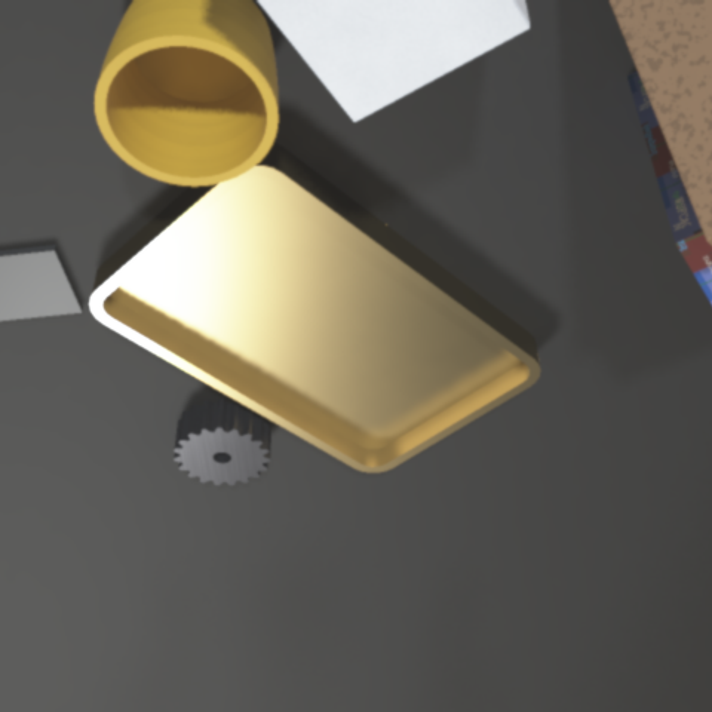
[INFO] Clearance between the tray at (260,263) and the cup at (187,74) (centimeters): 1.4
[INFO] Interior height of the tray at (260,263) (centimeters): 0.9
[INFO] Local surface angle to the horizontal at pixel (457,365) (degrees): 0
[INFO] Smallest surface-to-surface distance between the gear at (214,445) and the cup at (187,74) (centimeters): 14.1
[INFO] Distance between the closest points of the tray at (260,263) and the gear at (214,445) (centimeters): 1.1
